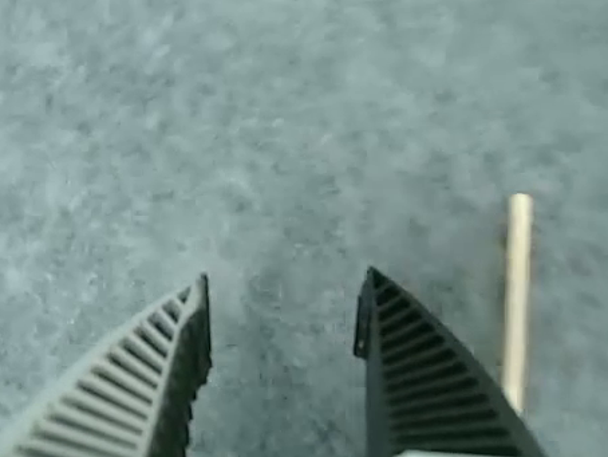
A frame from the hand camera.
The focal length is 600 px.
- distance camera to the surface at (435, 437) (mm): 87
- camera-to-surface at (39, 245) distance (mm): 164
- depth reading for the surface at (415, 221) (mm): 193
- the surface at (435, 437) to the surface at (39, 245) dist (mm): 121
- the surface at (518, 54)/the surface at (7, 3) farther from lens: surface at (518, 54)
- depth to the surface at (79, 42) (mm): 177
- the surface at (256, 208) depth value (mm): 181
